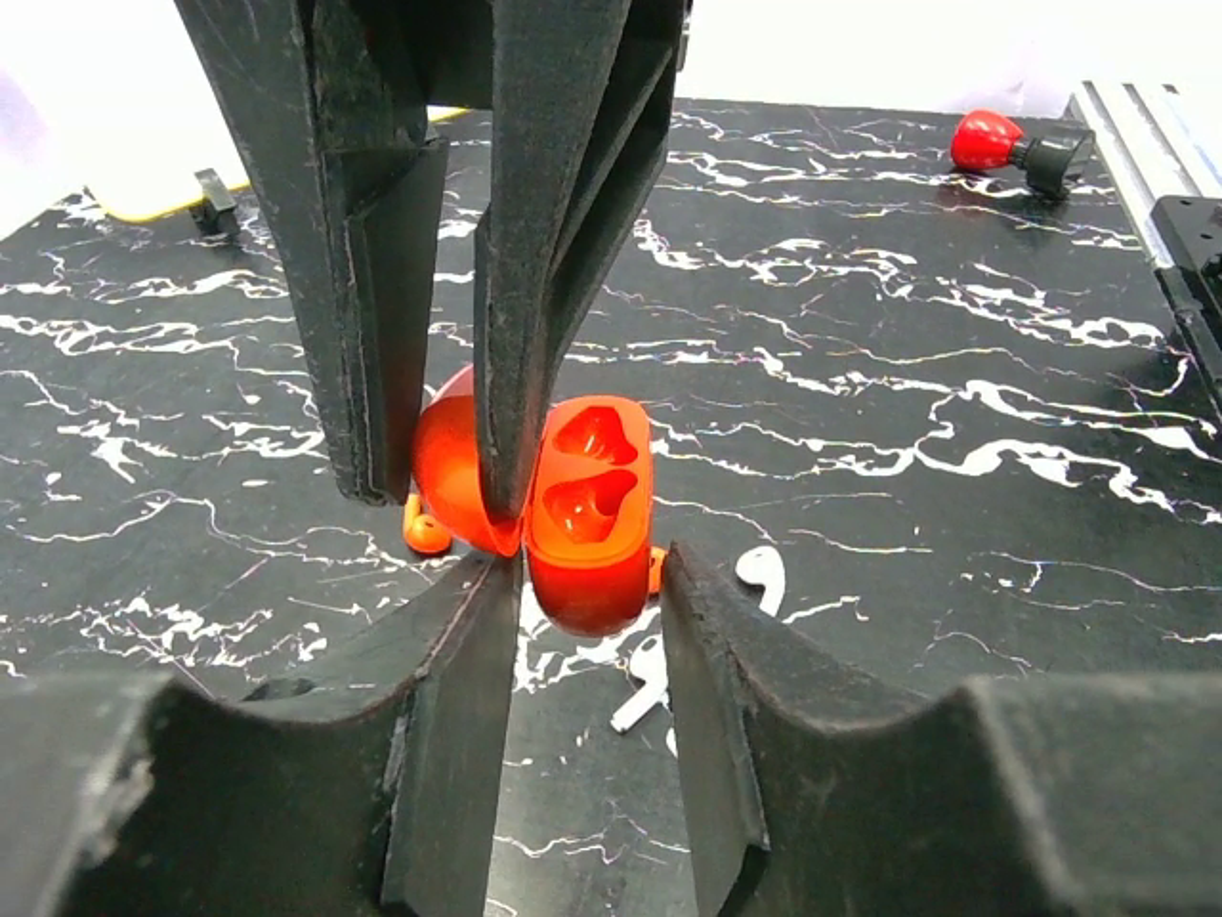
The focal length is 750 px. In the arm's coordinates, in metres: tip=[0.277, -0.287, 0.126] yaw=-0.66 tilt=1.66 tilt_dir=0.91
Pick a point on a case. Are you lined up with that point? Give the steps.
Case: at (590, 545)
Spot straight below the gripper: (587, 558)
Error right in the picture ≈ 0.001 m
Error up in the picture ≈ -0.017 m
Picture right, in the arm's axes = (cos(yaw), sin(yaw)) = (cos(-0.66), sin(-0.66)) = (0.790, -0.613)
Picture up, in the arm's axes = (-sin(yaw), cos(yaw)) = (0.613, 0.790)
Move = error right × picture right + error up × picture up = 0.001 × (0.790, -0.613) + (-0.017) × (0.613, 0.790) = (-0.010, -0.014) m
New position = tip + move = (0.277, -0.287) + (-0.010, -0.014) = (0.267, -0.301) m
Length of the move = √((-0.010)² + (-0.014)²) = 0.017 m
Lined up (within 0.02 m)? 0.017 < 0.02, so yes
